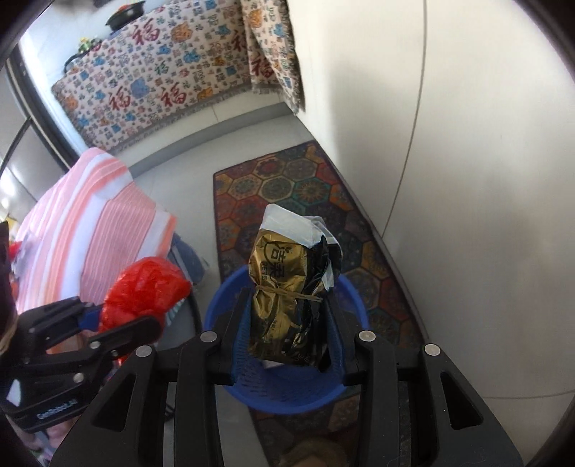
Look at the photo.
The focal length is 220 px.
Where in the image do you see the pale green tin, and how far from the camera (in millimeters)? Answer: Not in the image.
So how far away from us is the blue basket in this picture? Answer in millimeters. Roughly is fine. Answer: 305
